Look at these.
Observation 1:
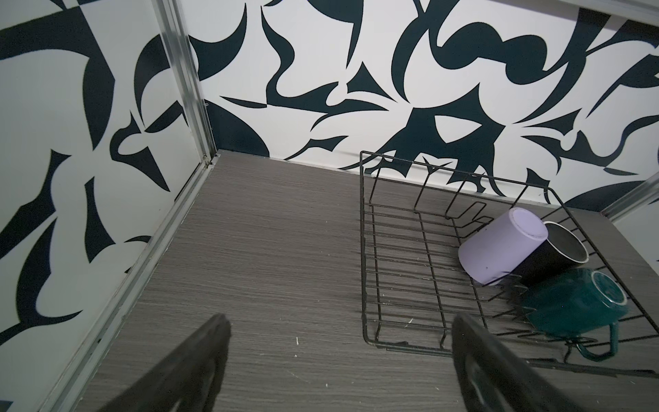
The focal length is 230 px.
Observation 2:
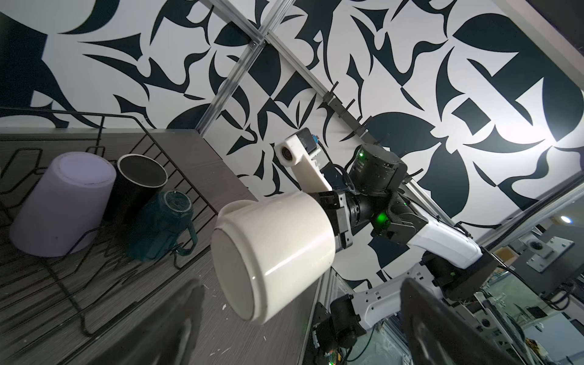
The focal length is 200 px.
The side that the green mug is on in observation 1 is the right.
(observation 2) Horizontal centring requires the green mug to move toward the right.
